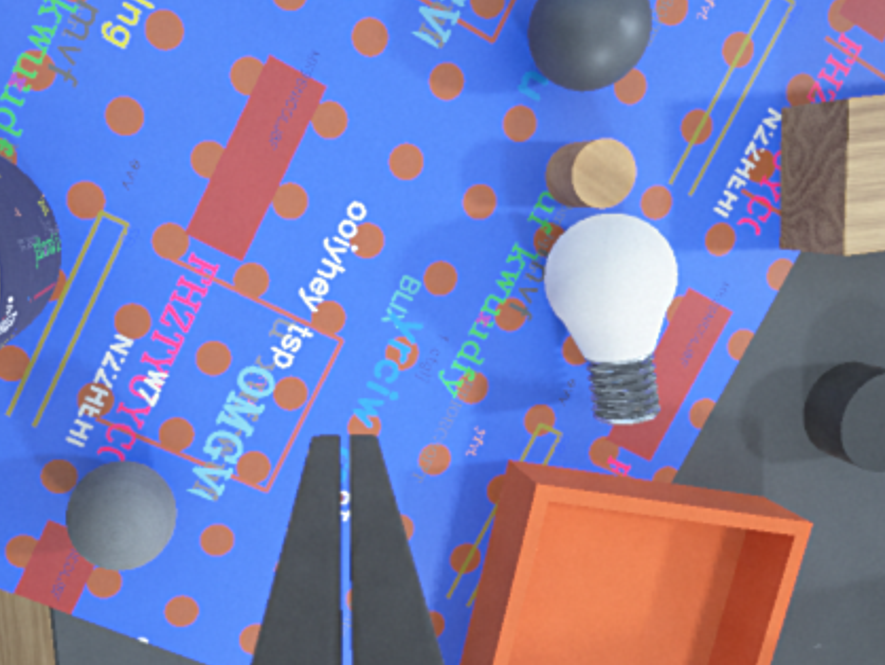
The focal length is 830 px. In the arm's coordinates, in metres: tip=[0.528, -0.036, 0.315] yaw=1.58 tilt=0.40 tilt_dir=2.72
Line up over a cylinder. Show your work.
Cylinder: pixel (591, 174)
Spot straight below the gripper: (240, 274)
Offset right in the image: about 0.129 m
Offset up in the image: about 0.035 m
Image right, in the arm's axes = (cos(yaw), sin(yaw)) = (cos(1.58), sin(1.58)) = (-0.009, 1.000)
Image up, in the arm's axes = (-sin(yaw), cos(yaw)) = (-1.000, -0.009)
Move = offset right * image right + offset up * image up = 0.129 * (-0.009, 1.000) + 0.035 * (-1.000, -0.009) = (-0.036, 0.129) m
Target = tip + move = (0.528, -0.036) + (-0.036, 0.129) = (0.492, 0.093) m
Distance to move = sqrt((-0.036)^2 + 0.129^2) = 0.134 m
Lined up before moving (within 0.02 m)? 0.134 >= 0.02, so no
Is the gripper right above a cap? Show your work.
Cap: pixel (869, 416)
Spot straight below the gripper: (240, 274)
Offset right in the image: about 0.258 m
Offset up in the image: about -0.065 m
Image right, in the arm's axes = (cos(yaw), sin(yaw)) = (cos(1.58), sin(1.58)) = (-0.009, 1.000)
Image up, in the arm's axes = (-sin(yaw), cos(yaw)) = (-1.000, -0.009)
Move = offset right * image right + offset up * image up = 0.258 * (-0.009, 1.000) + (-0.065) * (-1.000, -0.009) = (0.063, 0.259) m
Target = tip + move = (0.528, -0.036) + (0.063, 0.259) = (0.591, 0.223) m
Distance to move = sqrt(0.063^2 + 0.259^2) = 0.267 m
Lined up (within 0.02 m)? 0.267 >= 0.02, so no
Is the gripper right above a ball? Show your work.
Ball: pixel (121, 515)
Spot straight below the gripper: (240, 274)
Offset right in the image: about -0.046 m
Offset up in the image: about -0.079 m
Image right, in the arm's axes = (cos(yaw), sin(yaw)) = (cos(1.58), sin(1.58)) = (-0.009, 1.000)
Image up, in the arm's axes = (-sin(yaw), cos(yaw)) = (-1.000, -0.009)
Move = offset right * image right + offset up * image up = -0.046 * (-0.009, 1.000) + (-0.079) * (-1.000, -0.009) = (0.079, -0.045) m
Target = tip + move = (0.528, -0.036) + (0.079, -0.045) = (0.607, -0.081) m
Distance to move = sqrt(0.079^2 + (-0.045)^2) = 0.091 m
Lined up (within 0.02 m)? 0.091 >= 0.02, so no
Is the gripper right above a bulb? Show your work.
Bulb: pixel (615, 308)
Spot straight below the gripper: (240, 274)
Offset right in the image: about 0.130 m
Offset up in the image: about -0.011 m
Image right, in the arm's axes = (cos(yaw), sin(yaw)) = (cos(1.58), sin(1.58)) = (-0.009, 1.000)
Image up, in the arm's axes = (-sin(yaw), cos(yaw)) = (-1.000, -0.009)
Move = offset right * image right + offset up * image up = 0.130 * (-0.009, 1.000) + (-0.011) * (-1.000, -0.009) = (0.010, 0.130) m
Target = tip + move = (0.528, -0.036) + (0.010, 0.130) = (0.538, 0.094) m
Distance to move = sqrt(0.010^2 + 0.130^2) = 0.130 m
Lined up (within 0.02 m)? 0.130 >= 0.02, so no
